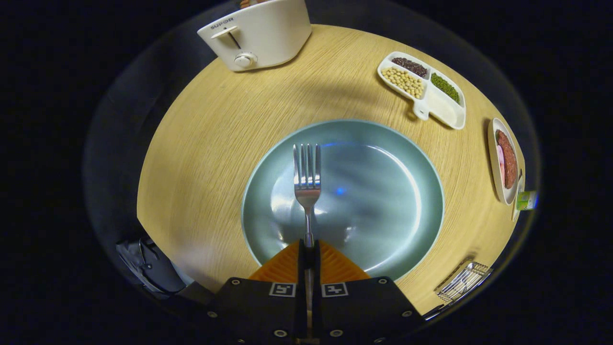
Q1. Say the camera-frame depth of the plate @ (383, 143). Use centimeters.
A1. Approx. 15.3 cm.

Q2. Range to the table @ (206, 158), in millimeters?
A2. Approx. 194 mm.

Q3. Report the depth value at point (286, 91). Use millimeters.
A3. Approx. 192 mm.

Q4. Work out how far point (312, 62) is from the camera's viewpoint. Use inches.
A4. Approx. 7.7 in.

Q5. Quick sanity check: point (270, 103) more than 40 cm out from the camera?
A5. Nope.

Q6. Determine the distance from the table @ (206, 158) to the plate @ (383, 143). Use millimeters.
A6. Approx. 238 mm.

